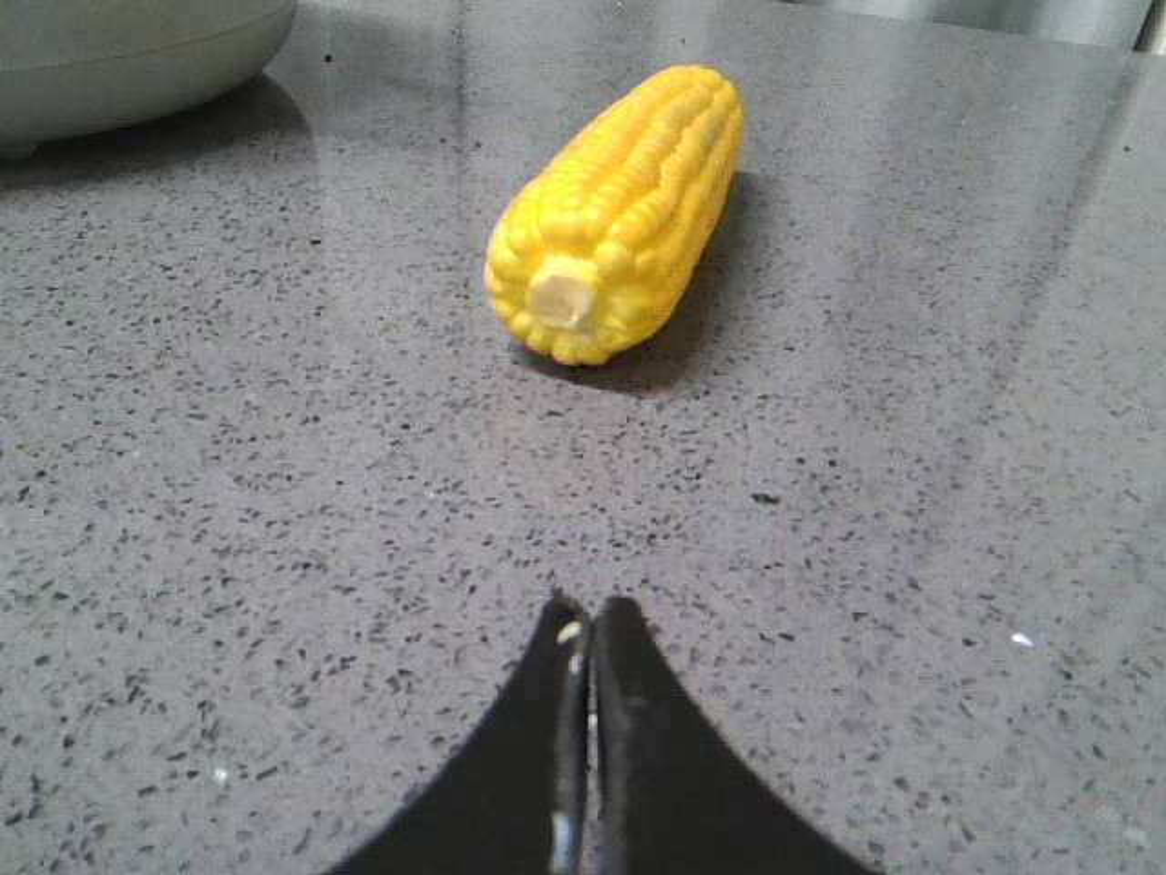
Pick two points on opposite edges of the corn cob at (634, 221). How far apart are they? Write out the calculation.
Physical size ~ 4.7 cm
Edge pixels: (562, 149), (691, 278)
Apparent size = sqrt((691 - 562)**2 + (278 - 149)**2) = 182 px
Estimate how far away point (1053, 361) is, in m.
0.254
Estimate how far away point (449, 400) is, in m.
0.219
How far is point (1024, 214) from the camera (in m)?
0.338
